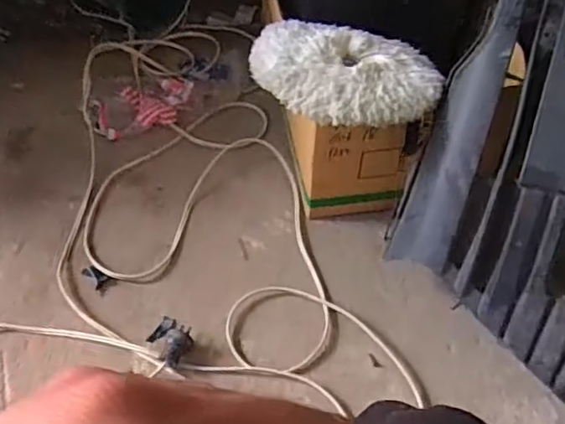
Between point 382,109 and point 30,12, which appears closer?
point 382,109

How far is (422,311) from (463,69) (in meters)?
0.325

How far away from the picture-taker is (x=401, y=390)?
74.0 centimetres

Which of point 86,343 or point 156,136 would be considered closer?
point 86,343

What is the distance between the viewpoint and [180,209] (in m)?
0.888

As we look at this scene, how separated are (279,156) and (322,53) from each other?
0.816 feet

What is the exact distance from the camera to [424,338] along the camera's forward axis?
79.1 centimetres

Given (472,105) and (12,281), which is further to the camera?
(12,281)

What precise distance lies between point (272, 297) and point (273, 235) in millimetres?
95

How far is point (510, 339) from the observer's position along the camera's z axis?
67.9cm

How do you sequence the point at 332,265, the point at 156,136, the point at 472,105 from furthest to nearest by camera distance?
the point at 156,136
the point at 332,265
the point at 472,105

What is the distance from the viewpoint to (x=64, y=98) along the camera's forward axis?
979 millimetres

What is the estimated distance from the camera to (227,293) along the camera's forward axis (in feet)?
2.680

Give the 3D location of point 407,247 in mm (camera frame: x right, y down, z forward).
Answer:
(149, 42, 711)

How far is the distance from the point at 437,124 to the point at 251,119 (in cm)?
36.9

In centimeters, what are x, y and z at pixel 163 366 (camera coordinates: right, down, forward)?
(-14.9, 19.3, 74.7)

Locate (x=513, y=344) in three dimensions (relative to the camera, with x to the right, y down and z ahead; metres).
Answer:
(0.262, 0.151, 0.678)

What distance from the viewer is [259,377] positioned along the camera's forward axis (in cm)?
74.1

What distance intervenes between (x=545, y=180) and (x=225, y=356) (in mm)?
434

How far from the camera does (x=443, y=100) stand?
0.714 meters

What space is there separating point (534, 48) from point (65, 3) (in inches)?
31.37

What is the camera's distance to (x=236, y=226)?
87.0 centimetres

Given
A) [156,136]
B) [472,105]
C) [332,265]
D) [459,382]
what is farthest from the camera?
[156,136]
